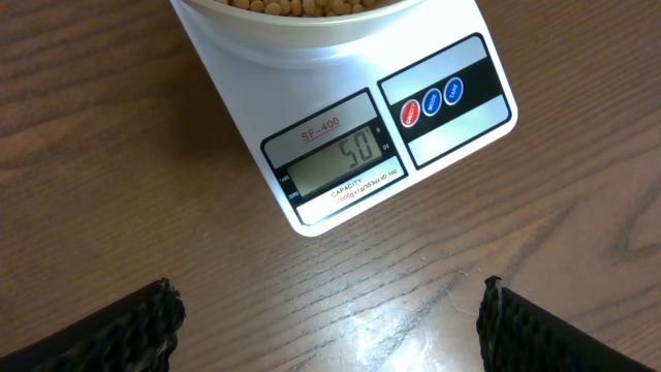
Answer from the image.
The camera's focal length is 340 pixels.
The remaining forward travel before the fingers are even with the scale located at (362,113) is 11 cm.
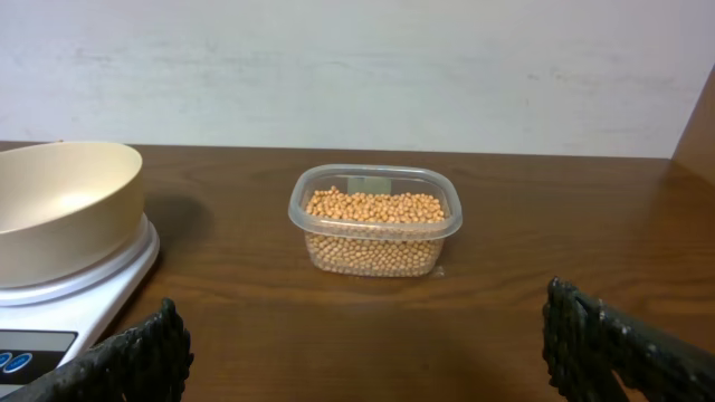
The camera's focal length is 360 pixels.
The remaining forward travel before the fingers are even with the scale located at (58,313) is 14 cm.
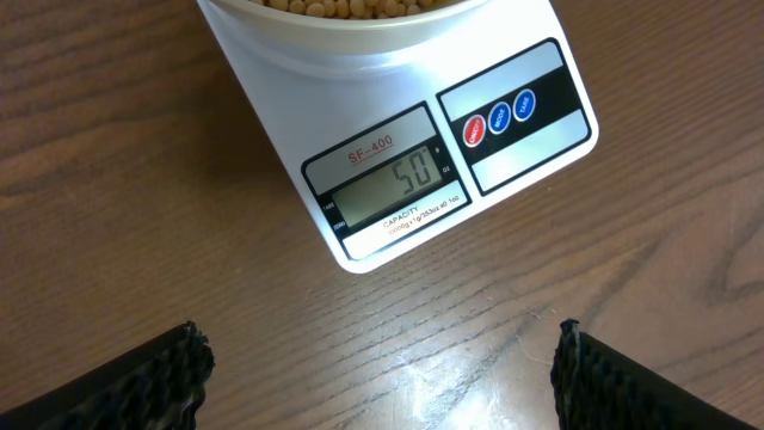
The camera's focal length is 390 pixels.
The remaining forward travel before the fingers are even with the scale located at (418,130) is 11 cm.
